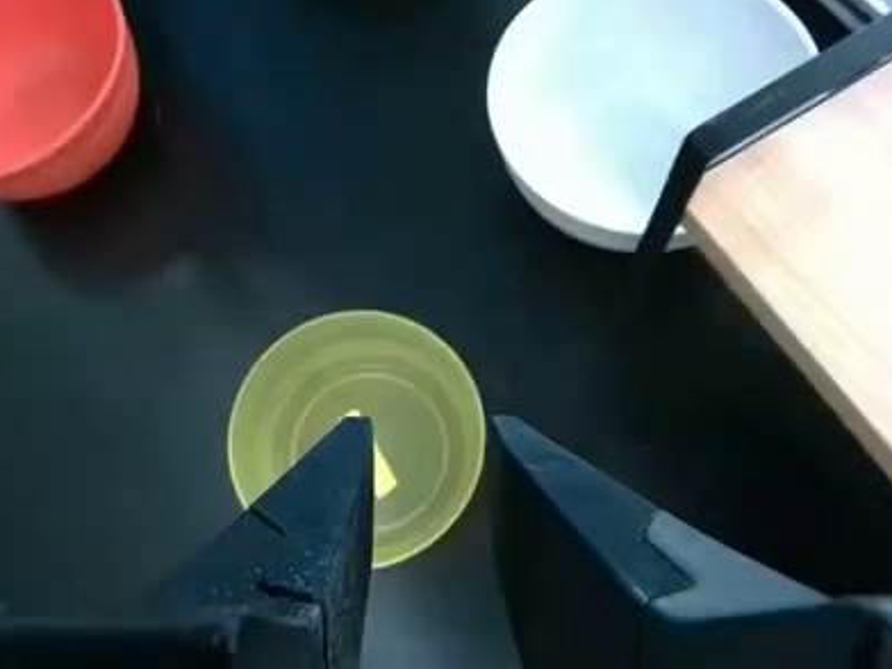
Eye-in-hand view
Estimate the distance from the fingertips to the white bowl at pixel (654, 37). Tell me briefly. That's about 34.5 cm.
